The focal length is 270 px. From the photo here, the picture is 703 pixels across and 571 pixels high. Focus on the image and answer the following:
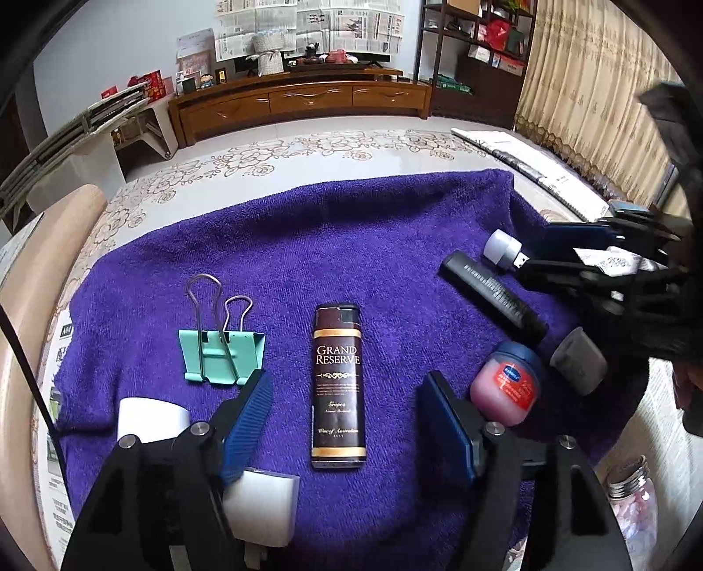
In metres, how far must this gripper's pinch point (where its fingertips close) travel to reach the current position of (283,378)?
0.031

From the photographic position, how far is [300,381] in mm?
124

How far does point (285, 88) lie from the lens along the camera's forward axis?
1289mm

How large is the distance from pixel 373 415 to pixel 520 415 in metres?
0.069

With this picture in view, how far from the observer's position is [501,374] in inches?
4.23

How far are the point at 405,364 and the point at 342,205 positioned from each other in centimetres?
10.9

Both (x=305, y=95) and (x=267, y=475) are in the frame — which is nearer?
(x=267, y=475)

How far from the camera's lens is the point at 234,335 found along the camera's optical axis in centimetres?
11.4

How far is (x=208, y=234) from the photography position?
5.96 inches

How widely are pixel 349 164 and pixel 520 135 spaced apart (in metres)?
2.750

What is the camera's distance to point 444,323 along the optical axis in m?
0.144

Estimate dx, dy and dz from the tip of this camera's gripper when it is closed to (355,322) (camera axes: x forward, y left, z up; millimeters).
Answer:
(2, -4, 27)

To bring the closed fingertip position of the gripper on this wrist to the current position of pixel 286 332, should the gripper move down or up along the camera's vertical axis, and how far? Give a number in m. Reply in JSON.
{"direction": "up", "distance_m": 0.021}

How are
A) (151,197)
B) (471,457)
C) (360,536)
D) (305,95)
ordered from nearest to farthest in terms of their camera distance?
(471,457) < (360,536) < (151,197) < (305,95)

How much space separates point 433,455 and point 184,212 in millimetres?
272

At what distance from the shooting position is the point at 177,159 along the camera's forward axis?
1.270m

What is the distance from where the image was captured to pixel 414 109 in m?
1.599

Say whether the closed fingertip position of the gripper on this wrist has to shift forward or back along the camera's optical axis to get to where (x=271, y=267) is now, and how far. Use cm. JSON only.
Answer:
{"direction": "forward", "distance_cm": 3.3}

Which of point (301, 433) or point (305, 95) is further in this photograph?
point (305, 95)

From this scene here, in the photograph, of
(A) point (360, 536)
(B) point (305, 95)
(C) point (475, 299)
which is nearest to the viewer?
(A) point (360, 536)

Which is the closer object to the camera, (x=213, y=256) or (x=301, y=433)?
(x=301, y=433)

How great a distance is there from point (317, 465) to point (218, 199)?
0.780 ft

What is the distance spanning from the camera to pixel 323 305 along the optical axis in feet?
0.451

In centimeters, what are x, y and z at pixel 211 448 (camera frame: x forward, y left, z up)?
(6.6, 4.1, -4.3)

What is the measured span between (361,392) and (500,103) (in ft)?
9.225

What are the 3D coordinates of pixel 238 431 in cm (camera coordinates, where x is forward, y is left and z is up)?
(7.7, 3.6, -4.1)

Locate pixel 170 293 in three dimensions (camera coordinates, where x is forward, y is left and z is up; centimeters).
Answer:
(14.7, 11.4, 0.8)
